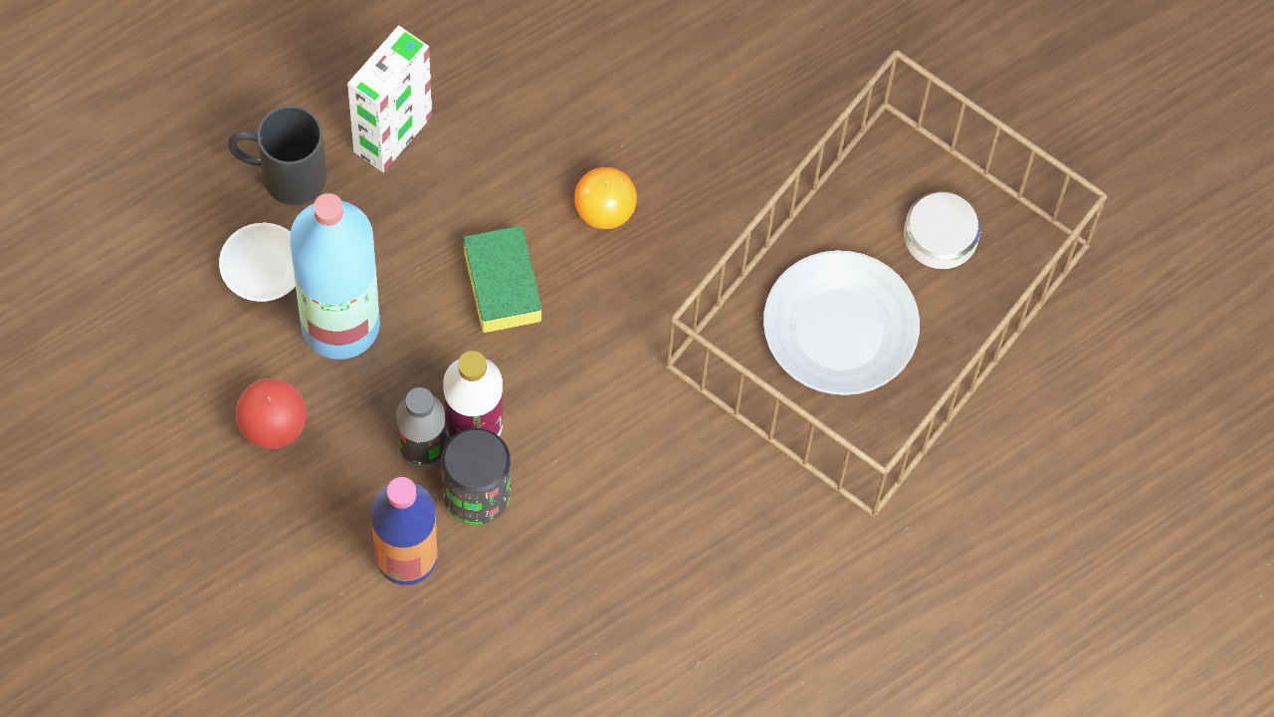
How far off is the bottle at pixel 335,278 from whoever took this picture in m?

The bottle at pixel 335,278 sits about 3.92 m away.

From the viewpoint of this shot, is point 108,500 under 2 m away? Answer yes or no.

no

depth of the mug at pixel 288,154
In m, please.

About 4.22 m from the camera.

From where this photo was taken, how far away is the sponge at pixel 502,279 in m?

That's 4.13 m.

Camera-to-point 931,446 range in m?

Its depth is about 4.11 m.

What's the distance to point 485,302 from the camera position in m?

That's 4.12 m.

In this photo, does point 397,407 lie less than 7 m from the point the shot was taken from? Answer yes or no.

yes

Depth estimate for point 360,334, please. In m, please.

4.08 m, roughly.

